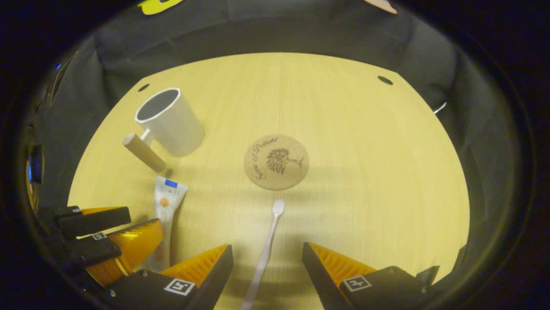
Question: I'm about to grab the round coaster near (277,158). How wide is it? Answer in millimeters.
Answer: approximately 80 mm

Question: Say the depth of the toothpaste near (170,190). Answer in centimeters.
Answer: approximately 17.7 cm

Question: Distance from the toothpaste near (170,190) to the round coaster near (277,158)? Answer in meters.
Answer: approximately 0.142 m

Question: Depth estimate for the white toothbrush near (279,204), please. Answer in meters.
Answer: approximately 0.178 m

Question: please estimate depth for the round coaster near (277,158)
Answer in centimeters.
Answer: approximately 20.1 cm

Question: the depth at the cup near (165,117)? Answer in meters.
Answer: approximately 0.145 m

